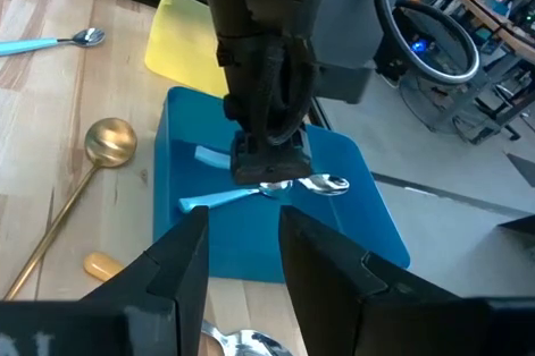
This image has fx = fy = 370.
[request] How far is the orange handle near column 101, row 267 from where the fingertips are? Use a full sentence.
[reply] The separation between the fingertips and the orange handle near column 101, row 267 measures 22cm.
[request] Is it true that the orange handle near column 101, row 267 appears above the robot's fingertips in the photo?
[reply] No.
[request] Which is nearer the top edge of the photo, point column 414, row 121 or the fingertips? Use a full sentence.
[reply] Point column 414, row 121 is nearer the top of the photo than the fingertips.
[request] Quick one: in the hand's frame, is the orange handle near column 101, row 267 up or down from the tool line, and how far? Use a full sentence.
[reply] The up/down move of the end effector in its own frame that lines it up with the orange handle near column 101, row 267 is 13cm down.
